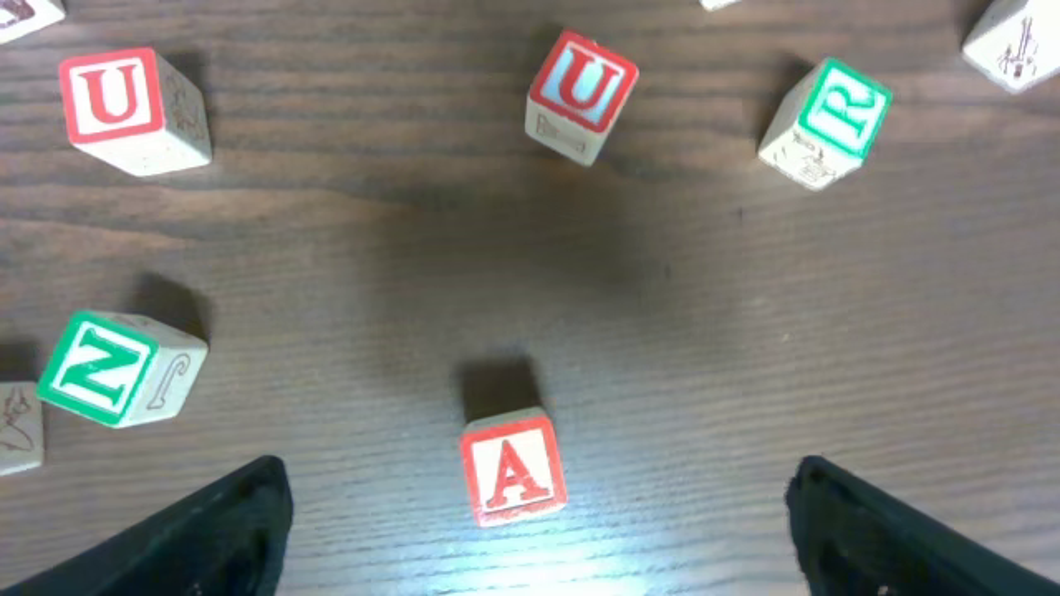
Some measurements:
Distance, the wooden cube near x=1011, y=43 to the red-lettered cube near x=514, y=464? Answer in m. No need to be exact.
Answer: approximately 0.25 m
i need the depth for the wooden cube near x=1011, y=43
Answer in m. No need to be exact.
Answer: approximately 0.21 m
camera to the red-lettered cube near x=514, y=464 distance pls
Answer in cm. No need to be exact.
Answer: approximately 17 cm
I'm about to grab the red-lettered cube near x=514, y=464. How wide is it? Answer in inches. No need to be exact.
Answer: approximately 1 in
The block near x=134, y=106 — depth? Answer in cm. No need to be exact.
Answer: approximately 17 cm
